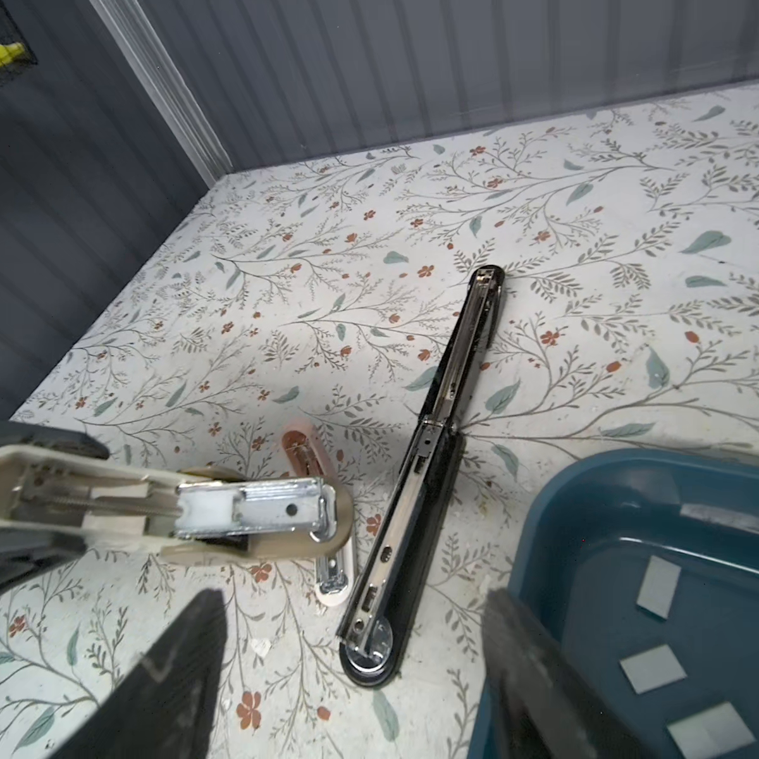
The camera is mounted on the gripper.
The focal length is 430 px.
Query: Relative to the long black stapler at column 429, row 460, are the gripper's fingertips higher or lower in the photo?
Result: lower
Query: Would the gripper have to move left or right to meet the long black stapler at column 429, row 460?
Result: right
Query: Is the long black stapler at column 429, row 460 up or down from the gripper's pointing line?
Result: down
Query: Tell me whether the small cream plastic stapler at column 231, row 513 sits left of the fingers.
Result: yes
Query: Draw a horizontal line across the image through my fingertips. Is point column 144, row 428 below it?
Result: no
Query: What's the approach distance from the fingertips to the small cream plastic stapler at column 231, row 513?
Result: 4.7 centimeters
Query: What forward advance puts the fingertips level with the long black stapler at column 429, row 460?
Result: 15.5 centimeters
